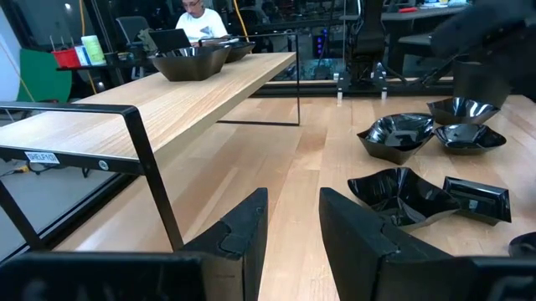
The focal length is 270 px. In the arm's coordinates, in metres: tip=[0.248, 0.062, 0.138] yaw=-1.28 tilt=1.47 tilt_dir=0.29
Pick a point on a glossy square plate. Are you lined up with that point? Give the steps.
Glossy square plate: pixel (482, 199)
Where the gripper would land if lowered vertically: below the image
Gap right in the image ≈ 0.221 m
Gap up in the image ≈ 0.162 m
Image right, in the arm's axes = (cos(yaw), sin(yaw)) = (cos(-1.28), sin(-1.28)) = (0.287, -0.958)
Image up, in the arm's axes = (-sin(yaw), cos(yaw)) = (0.958, 0.287)
Move = gap right · image right + gap up · image up = 0.221 · (0.287, -0.958) + 0.162 · (0.958, 0.287) = (0.219, -0.165) m
Goal = tip + move = (0.248, 0.062) + (0.219, -0.165) = (0.467, -0.103) m
Distance to move = √(0.219² + (-0.165)²) = 0.274 m
Lined up (within 0.02 m)? 0.274 ≥ 0.02, so no
